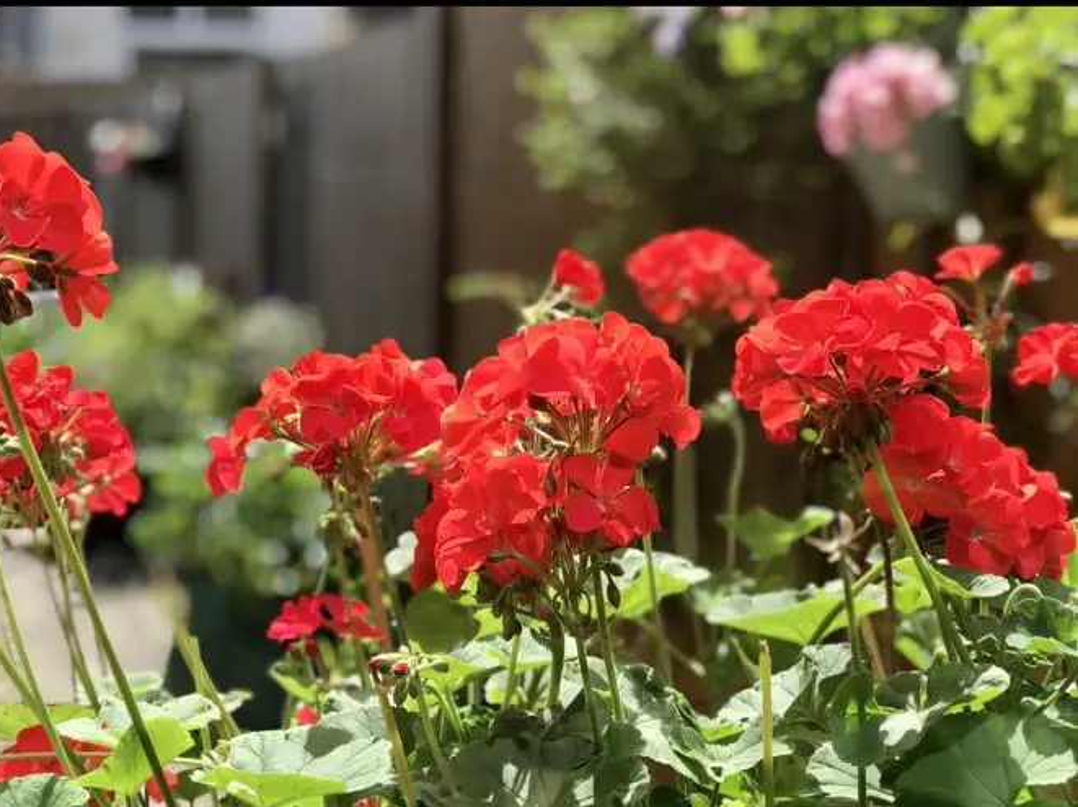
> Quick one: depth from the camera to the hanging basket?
3.87 metres
